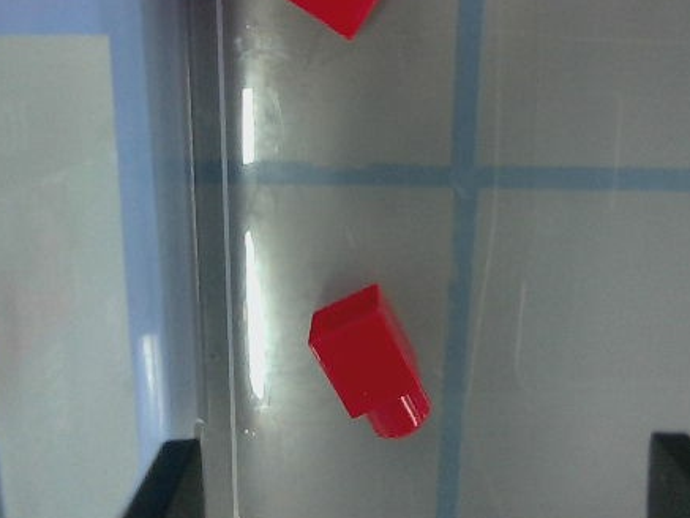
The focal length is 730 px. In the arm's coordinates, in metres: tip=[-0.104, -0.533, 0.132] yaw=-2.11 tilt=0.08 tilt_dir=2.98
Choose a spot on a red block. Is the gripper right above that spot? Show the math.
Red block: at (357, 341)
Where the gripper would land: (385, 257)
Error right in the picture ≈ -0.013 m
Error up in the picture ≈ -0.023 m
Picture right, in the arm's axes = (cos(yaw), sin(yaw)) = (cos(-2.11), sin(-2.11)) = (-0.513, -0.858)
Picture up, in the arm's axes = (-sin(yaw), cos(yaw)) = (0.858, -0.513)
Move = error right · picture right + error up · picture up = -0.013 · (-0.513, -0.858) + (-0.023) · (0.858, -0.513) = (-0.013, 0.023) m
Goal = tip + move = (-0.104, -0.533) + (-0.013, 0.023) = (-0.117, -0.510) m
Length of the move = √((-0.013)² + 0.023²) = 0.026 m
Lined up (within 0.02 m)? 0.026 ≥ 0.02, so no
